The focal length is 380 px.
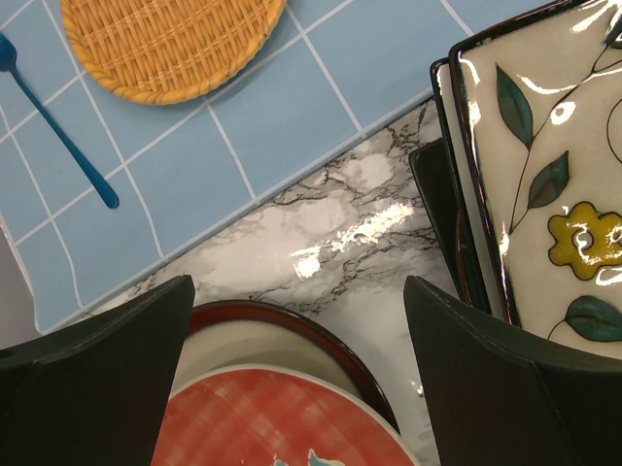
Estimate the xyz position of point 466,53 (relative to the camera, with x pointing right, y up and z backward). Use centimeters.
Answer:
(6.9, 8.3, -17.1)

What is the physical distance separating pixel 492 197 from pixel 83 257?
11.61 inches

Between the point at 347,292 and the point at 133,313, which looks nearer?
the point at 133,313

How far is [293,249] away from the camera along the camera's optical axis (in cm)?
25.9

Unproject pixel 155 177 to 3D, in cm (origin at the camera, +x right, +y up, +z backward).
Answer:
(-11.7, 4.5, -28.2)

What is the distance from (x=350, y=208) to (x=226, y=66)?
0.395ft

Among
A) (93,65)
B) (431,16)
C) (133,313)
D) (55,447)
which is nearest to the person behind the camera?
(55,447)

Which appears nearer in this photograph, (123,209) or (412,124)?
(412,124)

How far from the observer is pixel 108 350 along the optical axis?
0.090m

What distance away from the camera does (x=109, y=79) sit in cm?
26.4

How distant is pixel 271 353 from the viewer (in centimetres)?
25.4

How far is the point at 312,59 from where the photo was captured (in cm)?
25.1

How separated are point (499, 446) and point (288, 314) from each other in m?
0.170

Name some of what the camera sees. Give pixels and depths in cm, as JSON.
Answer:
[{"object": "red plate", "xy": [283, 428], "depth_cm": 23.4}]

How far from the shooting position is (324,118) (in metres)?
0.249

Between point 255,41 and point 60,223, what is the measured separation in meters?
0.213

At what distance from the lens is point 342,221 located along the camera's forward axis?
9.84 inches

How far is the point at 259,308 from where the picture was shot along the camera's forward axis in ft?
0.796
